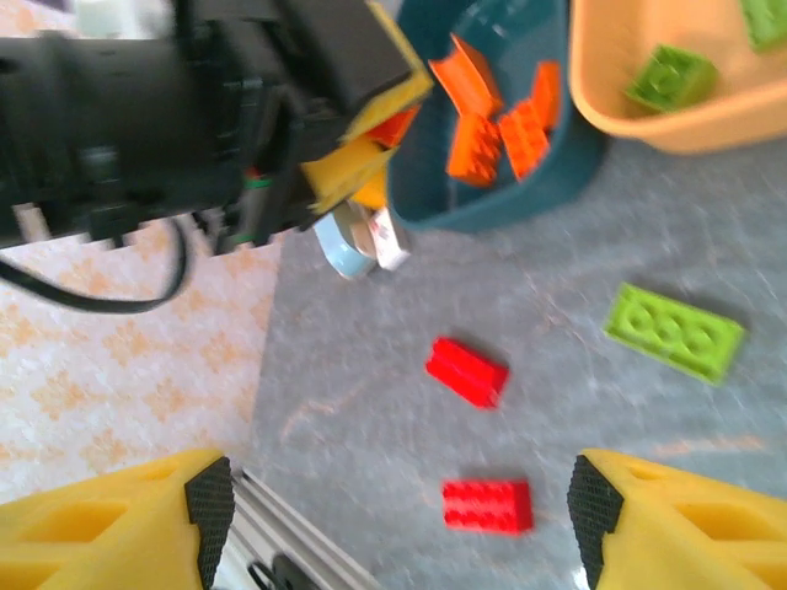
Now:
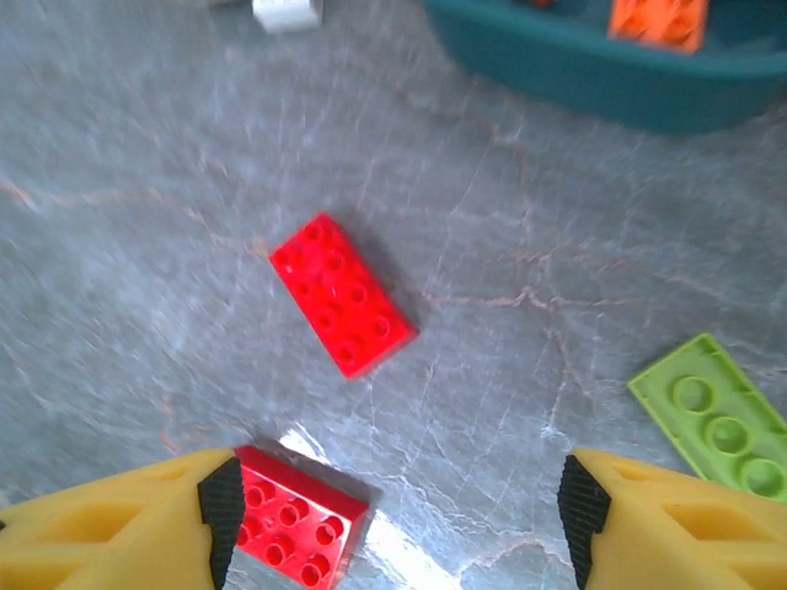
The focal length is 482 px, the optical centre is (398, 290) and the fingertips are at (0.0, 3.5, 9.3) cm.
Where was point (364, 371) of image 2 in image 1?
[495, 405]
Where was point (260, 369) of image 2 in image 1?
[450, 434]
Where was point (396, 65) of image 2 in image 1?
[447, 250]
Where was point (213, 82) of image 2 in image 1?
[380, 307]
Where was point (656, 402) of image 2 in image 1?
[628, 335]
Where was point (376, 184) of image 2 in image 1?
[462, 309]
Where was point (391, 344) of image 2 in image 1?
[501, 384]
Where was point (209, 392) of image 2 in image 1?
[433, 460]
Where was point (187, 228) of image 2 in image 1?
[394, 382]
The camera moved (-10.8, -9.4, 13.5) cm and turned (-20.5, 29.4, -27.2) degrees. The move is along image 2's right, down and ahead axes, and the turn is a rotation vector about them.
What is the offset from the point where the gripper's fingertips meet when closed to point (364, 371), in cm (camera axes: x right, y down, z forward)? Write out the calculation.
Match in image 1: (495, 405)
Lens distortion: small
With the camera's turn undone = (495, 405) rotated by (20.5, -29.4, 27.2) degrees = (225, 205)
Shift in y = 205 − 371 = -166 px
Pixels from centre = 205 − 290 = -85 px
Depth = (focal length × move down − pixels from centre × move ahead) / shift = (482 × (-9.4) − (-85) × 13.5) / (-166) = (-4530.8 − (-1147.5)) / (-166) = -3383.3 / (-166) = 20.4 cm
Right of the camera = (x − centre x) × depth / focal length = (364 − 398) × 20.4 / 482 = -1.4 cm
Down from the camera = (y − centre y) × depth / focal length = (371 − 290) × 20.4 / 482 = 3.4 cm
From the fingertips = (right, down, depth) − fingertips = (-1.4, 3.4, 20.4) − (0.0, 3.5, 9.3) = (-1.4, -0.1, 11.1) cm
Between the fingers? no
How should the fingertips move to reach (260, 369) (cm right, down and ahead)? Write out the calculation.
Match in image 1: (450, 434)
Lens distortion: small
With the camera's turn undone = (450, 434) rotated by (20.5, -29.4, 27.2) degrees = (165, 211)
Shift in y = 211 − 369 = -158 px
Pixels from centre = 211 − 290 = -79 px
Depth = (focal length × move down − pixels from centre × move ahead) / shift = (482 × (-9.4) − (-79) × 13.5) / (-158) = (-4530.8 − (-1066.5)) / (-158) = -3464.3 / (-158) = 21.9 cm
Right of the camera = (x − centre x) × depth / focal length = (260 − 398) × 21.9 / 482 = -6.3 cm
Down from the camera = (y − centre y) × depth / focal length = (369 − 290) × 21.9 / 482 = 3.6 cm
From the fingertips = (right, down, depth) − fingertips = (-6.3, 3.6, 21.9) − (0.0, 3.5, 9.3) = (-6.3, 0.1, 12.6) cm
Between the fingers? no
